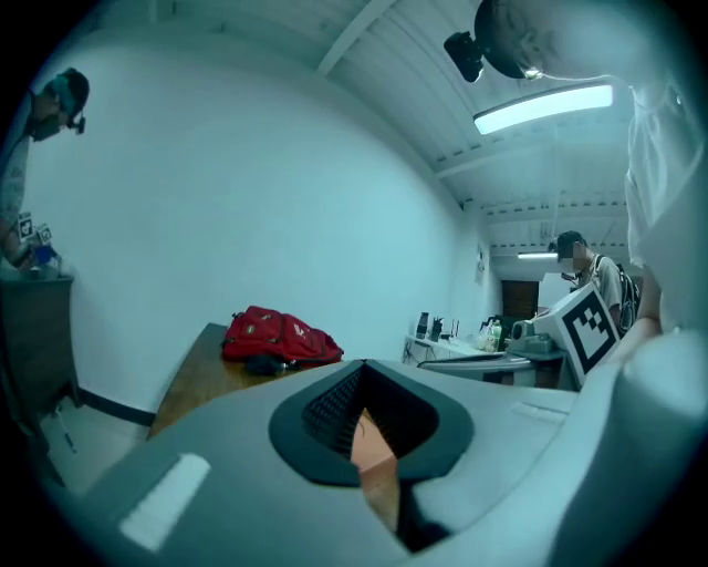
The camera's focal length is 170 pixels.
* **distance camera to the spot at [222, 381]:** 32.6cm
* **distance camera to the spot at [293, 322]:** 68.8cm
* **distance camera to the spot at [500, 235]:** 312.0cm
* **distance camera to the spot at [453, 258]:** 217.7cm
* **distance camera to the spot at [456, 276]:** 229.3cm
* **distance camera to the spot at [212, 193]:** 61.0cm
